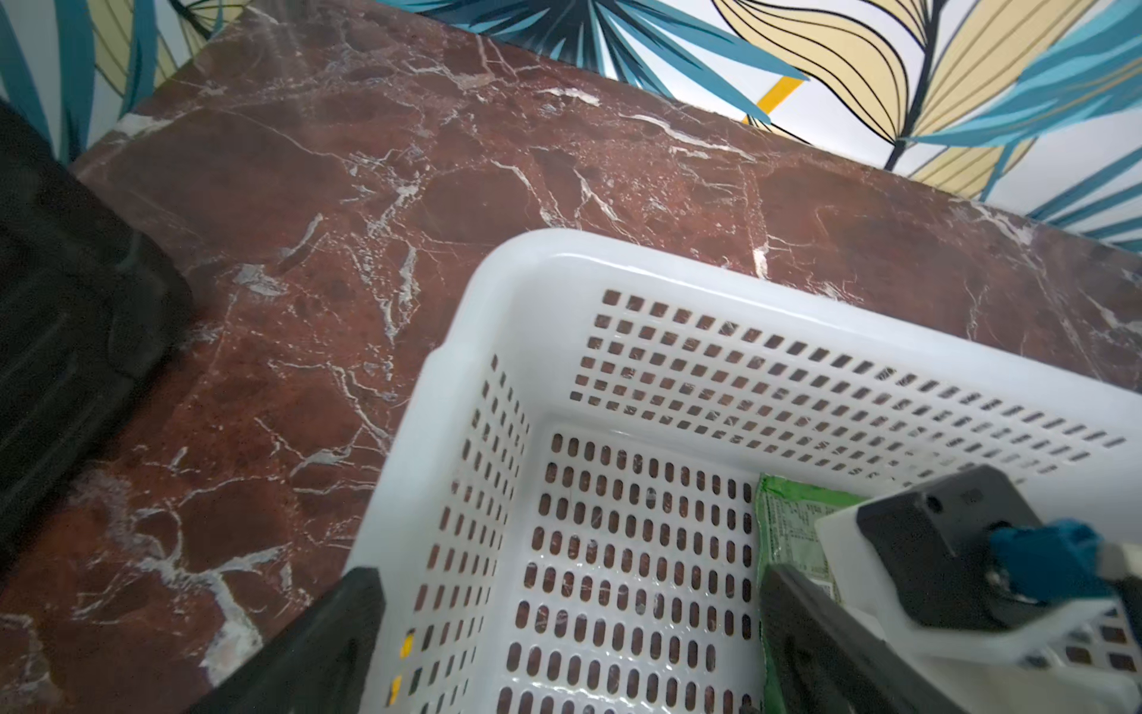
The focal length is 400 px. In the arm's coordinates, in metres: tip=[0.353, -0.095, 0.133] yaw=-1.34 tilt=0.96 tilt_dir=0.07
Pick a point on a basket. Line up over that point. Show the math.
Basket: at (628, 378)
Going straight down, the gripper lands at: (518, 577)
Offset right in the image ≈ 0.044 m
Offset up in the image ≈ 0.083 m
Image right, in the arm's axes = (cos(yaw), sin(yaw)) = (cos(-1.34), sin(-1.34)) = (0.229, -0.973)
Image up, in the arm's axes = (-sin(yaw), cos(yaw)) = (0.973, 0.229)
Move = offset right × image right + offset up × image up = 0.044 × (0.229, -0.973) + 0.083 × (0.973, 0.229) = (0.091, -0.024) m
New position = tip + move = (0.353, -0.095) + (0.091, -0.024) = (0.444, -0.119) m
Length of the move = √(0.091² + (-0.024)²) = 0.094 m
Lined up before moving (within 0.02 m)? 0.094 ≥ 0.02, so no
